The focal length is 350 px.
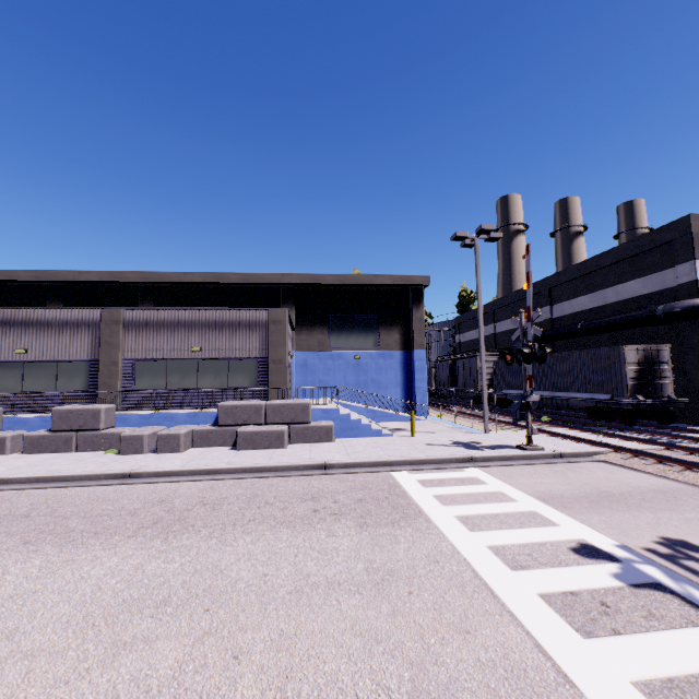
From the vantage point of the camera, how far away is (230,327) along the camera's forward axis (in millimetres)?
17875

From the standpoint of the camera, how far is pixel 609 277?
23250 mm

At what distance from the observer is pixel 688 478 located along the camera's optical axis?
9484 mm

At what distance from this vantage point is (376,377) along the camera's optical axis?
26844mm

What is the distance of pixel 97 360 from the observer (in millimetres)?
17047

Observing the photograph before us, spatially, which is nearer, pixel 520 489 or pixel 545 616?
pixel 545 616

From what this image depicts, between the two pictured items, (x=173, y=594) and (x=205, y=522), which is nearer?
(x=173, y=594)

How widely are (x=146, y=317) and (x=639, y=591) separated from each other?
19.6 metres

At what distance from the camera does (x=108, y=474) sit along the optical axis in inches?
420

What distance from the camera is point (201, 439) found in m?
14.7

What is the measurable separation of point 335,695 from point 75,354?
63.0 ft

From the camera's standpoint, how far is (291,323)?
22641 mm

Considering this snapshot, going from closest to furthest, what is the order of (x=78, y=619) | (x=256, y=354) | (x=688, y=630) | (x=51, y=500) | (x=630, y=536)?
1. (x=688, y=630)
2. (x=78, y=619)
3. (x=630, y=536)
4. (x=51, y=500)
5. (x=256, y=354)

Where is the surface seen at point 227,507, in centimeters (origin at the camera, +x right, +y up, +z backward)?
(-289, -375, -830)

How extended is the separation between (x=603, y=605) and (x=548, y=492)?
15.9 feet

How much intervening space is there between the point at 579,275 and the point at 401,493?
24.3 m

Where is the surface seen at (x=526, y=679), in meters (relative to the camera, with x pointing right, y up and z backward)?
(1.73, -3.23, -3.41)

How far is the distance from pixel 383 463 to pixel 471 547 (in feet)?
18.4

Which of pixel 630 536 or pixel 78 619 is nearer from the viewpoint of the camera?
pixel 78 619

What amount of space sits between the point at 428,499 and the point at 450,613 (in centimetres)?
422

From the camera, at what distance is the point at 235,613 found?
4.48m

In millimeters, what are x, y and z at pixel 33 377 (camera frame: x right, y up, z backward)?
(-15182, -1337, -16781)

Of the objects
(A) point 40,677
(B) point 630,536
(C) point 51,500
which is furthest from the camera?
(C) point 51,500
